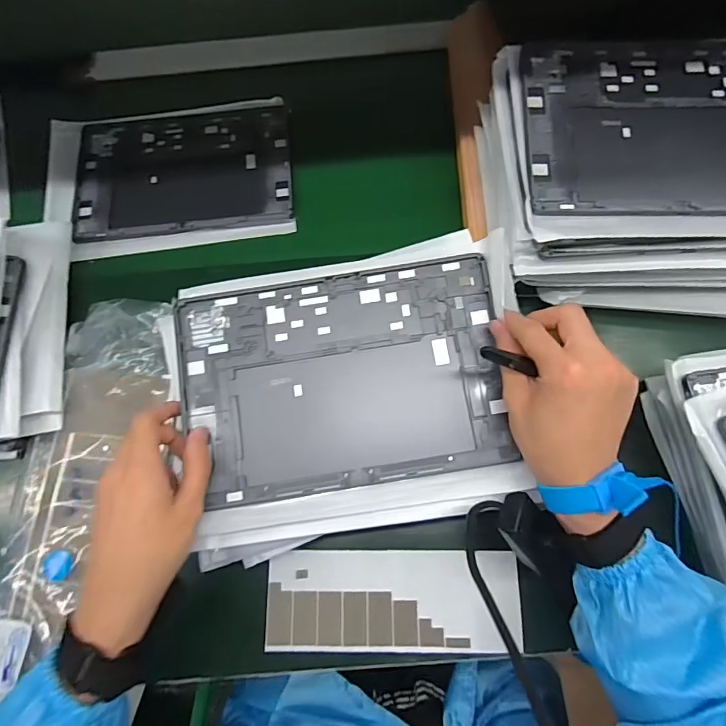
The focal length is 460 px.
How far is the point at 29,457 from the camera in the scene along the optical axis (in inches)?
17.55

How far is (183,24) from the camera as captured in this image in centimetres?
105.6

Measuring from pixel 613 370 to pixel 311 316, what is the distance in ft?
0.724

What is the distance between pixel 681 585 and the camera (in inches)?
11.95

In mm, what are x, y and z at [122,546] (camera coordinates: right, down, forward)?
(-154, 118, 298)

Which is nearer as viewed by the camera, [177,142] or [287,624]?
[287,624]

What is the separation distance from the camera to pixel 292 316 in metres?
0.378

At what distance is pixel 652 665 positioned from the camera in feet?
0.996

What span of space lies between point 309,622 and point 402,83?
2.015 feet

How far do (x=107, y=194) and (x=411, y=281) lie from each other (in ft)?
1.305

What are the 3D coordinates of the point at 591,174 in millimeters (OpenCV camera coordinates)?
(197, -162, 400)

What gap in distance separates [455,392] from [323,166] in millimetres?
336

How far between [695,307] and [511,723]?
46.2 centimetres

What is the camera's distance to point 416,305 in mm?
378

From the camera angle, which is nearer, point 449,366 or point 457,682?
point 449,366

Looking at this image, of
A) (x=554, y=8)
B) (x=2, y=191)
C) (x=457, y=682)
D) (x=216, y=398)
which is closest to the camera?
(x=216, y=398)

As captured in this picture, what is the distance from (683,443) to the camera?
393 millimetres

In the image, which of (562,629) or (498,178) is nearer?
(562,629)

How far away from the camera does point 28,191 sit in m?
0.568

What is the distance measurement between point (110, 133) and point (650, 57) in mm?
594

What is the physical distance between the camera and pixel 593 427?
294 mm

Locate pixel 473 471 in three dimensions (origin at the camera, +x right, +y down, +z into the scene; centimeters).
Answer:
(8.3, 8.2, 35.2)

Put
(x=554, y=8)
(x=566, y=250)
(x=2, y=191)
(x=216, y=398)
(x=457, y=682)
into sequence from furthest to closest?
(x=554, y=8)
(x=2, y=191)
(x=457, y=682)
(x=566, y=250)
(x=216, y=398)
